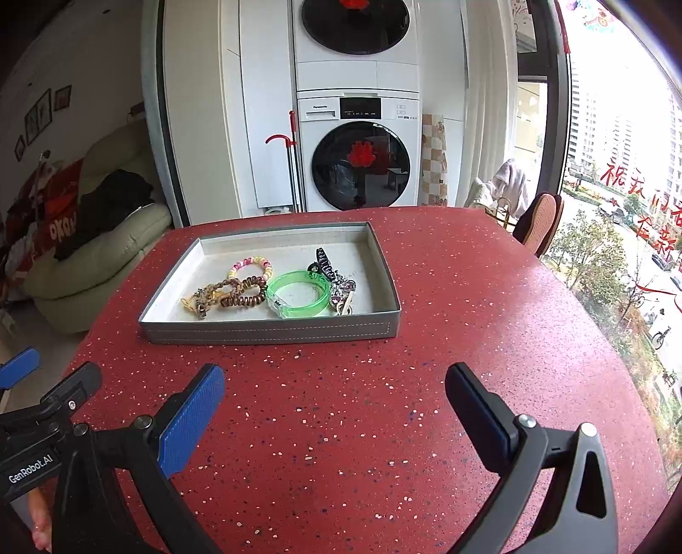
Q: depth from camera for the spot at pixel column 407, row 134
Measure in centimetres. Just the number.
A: 108.8
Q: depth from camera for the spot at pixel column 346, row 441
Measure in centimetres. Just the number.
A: 17.8
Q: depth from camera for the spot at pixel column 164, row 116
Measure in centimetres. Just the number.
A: 73.1
